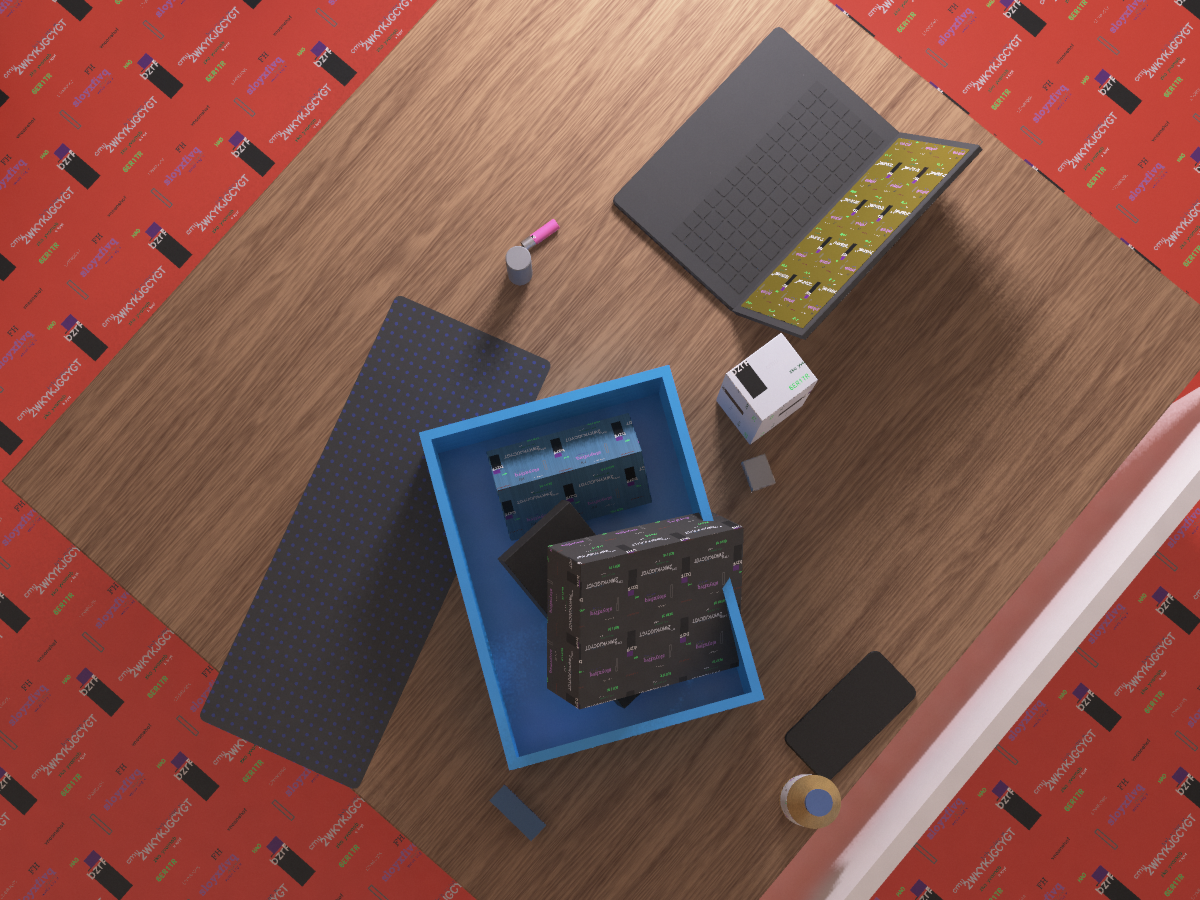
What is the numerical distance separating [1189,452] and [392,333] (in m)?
0.958

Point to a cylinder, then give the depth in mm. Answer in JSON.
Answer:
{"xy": [519, 265], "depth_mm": 2602}

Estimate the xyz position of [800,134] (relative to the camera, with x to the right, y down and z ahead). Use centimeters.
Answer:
(24.6, -38.7, 269.8)

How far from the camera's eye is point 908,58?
141.04 inches

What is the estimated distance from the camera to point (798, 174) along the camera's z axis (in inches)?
105.93

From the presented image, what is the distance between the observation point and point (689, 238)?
105.45 inches

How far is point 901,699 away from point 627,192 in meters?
0.696

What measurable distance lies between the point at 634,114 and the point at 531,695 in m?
0.724

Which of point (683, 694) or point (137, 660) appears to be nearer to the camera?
point (683, 694)

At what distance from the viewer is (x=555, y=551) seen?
7.958ft

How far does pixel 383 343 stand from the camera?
8.762ft

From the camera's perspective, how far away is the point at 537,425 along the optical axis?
104.25 inches

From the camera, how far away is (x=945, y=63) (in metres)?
3.582

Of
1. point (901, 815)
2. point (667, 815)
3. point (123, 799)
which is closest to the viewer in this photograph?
point (901, 815)

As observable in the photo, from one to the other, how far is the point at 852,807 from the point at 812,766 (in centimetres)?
28.8

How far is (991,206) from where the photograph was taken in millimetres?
2700

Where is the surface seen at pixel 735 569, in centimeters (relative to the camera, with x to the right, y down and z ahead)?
(15.5, 13.7, 251.5)

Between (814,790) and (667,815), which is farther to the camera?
(667,815)
